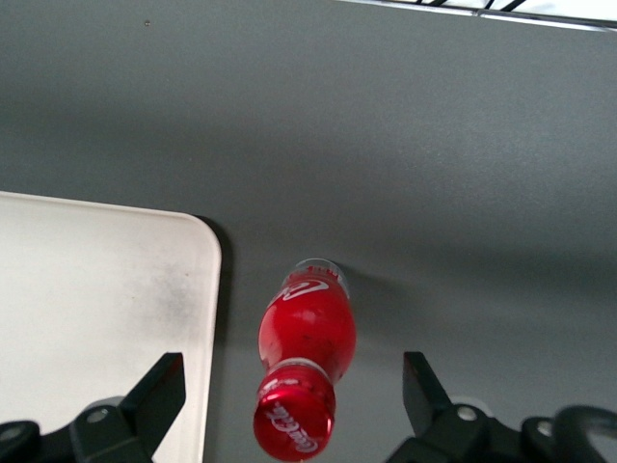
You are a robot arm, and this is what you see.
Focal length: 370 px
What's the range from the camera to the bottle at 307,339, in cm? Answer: 15.7 cm.
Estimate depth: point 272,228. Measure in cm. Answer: 30.0 cm.
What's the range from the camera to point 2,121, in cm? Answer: 29.8 cm.
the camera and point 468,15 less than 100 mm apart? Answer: No.
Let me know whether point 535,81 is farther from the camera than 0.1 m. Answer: Yes.
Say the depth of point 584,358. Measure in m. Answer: 0.303 m.
